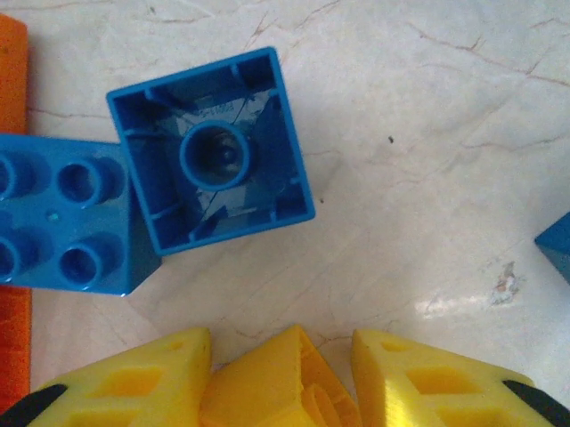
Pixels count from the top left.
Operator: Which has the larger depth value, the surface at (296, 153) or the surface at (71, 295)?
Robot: The surface at (71, 295)
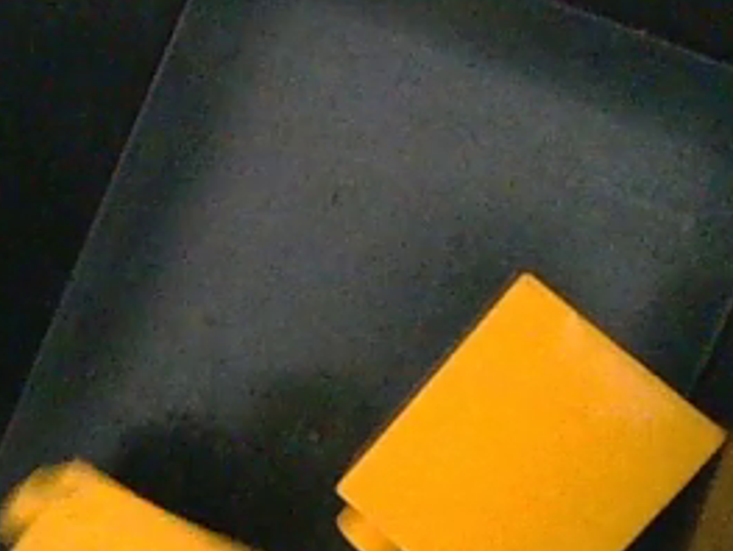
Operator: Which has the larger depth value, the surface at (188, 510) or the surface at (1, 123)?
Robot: The surface at (188, 510)
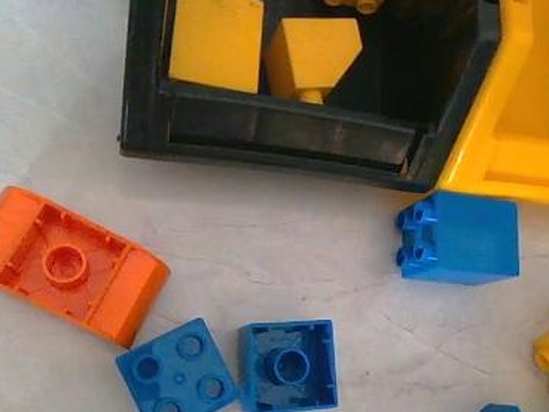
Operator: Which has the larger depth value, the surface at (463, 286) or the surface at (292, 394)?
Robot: The surface at (463, 286)
